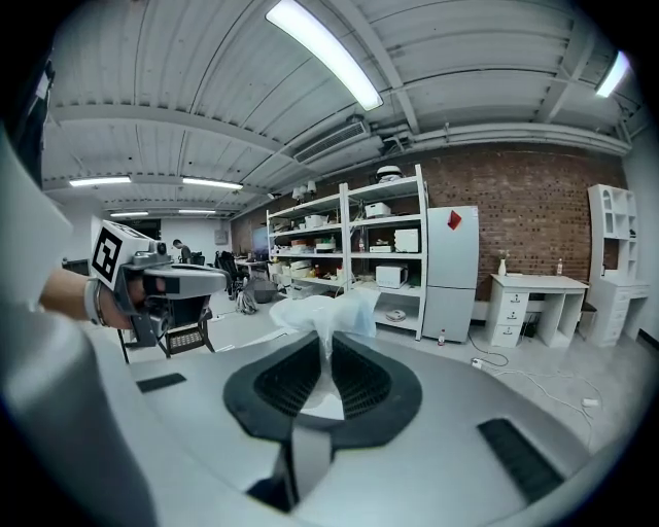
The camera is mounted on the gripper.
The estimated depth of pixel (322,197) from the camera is 3.08 m.
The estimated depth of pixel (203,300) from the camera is 0.17 m.
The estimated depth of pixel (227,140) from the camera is 1.80 m.
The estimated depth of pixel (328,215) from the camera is 2.68 m.
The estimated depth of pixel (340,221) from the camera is 2.43 m.
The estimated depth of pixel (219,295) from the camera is 3.59 m.
